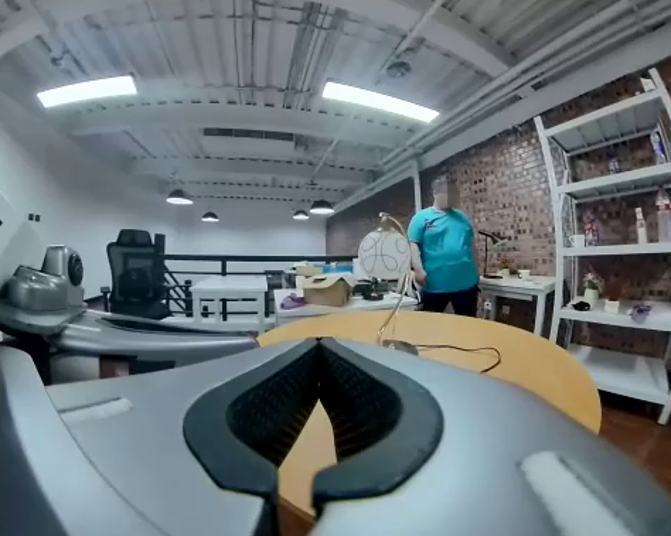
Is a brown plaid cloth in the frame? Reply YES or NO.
NO
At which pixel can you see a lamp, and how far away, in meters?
x=384, y=253, 0.49m
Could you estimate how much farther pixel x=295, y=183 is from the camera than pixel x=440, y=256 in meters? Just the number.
3.04
